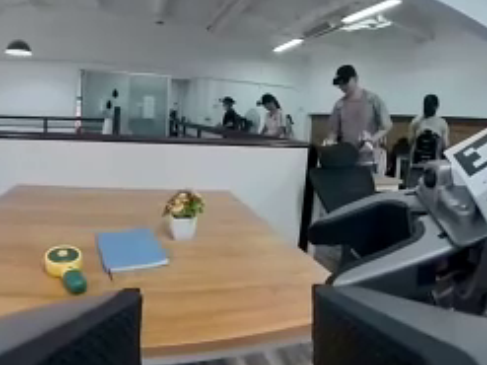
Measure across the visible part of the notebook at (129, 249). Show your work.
Physical span ≈ 15.0 cm
Edges: (101, 255), (159, 244)
Apparent span = √((159 − 101)² + (255 − 244)²) = 59 px
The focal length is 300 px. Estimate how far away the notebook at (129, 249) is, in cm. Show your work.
Depth = focal length × physical span / apparent span = 300 × 15.0 / 59 = 76.3 cm
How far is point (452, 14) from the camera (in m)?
2.052
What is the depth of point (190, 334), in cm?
43.8
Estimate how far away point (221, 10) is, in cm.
569.6
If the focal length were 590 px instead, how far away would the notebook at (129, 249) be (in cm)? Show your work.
Depth = focal length × physical span / apparent span = 590 × 15.0 / 59 = 150.0 cm
